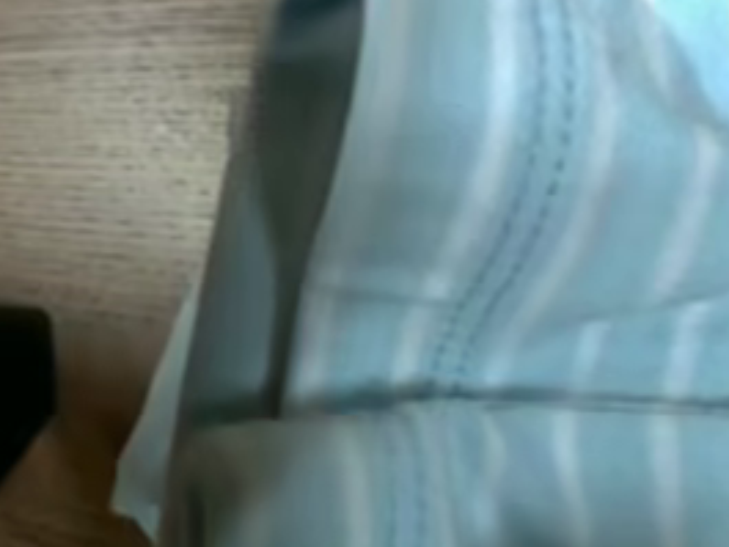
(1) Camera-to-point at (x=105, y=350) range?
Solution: approx. 6.9 inches
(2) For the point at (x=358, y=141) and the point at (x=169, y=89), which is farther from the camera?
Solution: the point at (x=169, y=89)
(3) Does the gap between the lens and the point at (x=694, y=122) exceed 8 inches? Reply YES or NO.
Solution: NO
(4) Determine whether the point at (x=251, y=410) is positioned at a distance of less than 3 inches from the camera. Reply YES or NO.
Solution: NO
